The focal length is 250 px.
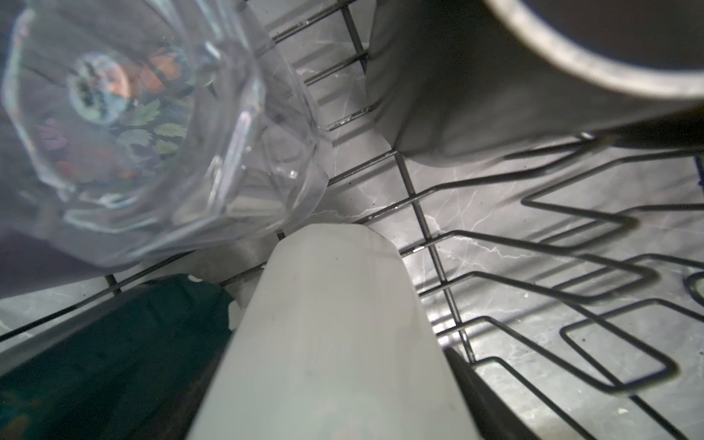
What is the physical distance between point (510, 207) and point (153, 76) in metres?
0.182

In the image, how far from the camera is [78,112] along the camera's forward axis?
5.1cm

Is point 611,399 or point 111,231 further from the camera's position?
point 611,399

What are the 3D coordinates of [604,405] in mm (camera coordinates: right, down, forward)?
(185, 118, 170)

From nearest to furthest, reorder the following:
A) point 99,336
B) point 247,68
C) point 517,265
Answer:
point 247,68 < point 99,336 < point 517,265

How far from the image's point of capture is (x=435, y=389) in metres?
0.061

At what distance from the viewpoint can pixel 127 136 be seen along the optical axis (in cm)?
5.2

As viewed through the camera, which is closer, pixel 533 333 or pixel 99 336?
pixel 99 336

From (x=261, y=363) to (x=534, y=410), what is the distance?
0.213 m

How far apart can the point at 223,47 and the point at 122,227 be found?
4.2 centimetres

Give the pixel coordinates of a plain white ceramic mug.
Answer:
(334, 323)

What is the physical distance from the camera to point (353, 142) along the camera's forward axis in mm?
154

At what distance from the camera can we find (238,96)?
0.051m

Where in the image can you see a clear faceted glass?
(125,125)

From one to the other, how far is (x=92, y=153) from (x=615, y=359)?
0.283 m

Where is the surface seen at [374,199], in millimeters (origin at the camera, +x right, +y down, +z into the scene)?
(23, -14, 158)

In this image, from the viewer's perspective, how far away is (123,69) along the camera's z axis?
0.050m

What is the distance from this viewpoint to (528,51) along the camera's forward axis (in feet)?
0.119

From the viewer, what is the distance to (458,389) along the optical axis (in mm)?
64
